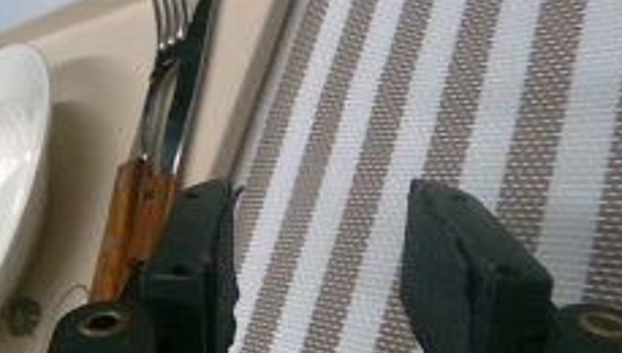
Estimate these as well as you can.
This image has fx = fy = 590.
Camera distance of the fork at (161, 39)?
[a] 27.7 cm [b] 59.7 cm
[a] 27.7 cm
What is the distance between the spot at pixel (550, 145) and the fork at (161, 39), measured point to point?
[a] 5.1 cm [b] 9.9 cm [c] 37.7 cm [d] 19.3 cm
[d] 19.3 cm
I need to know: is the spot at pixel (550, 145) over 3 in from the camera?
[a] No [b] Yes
[b] Yes
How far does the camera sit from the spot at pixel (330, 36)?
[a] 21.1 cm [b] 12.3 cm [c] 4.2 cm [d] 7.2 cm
[a] 21.1 cm
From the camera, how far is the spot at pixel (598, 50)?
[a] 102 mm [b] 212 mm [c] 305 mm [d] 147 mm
[d] 147 mm
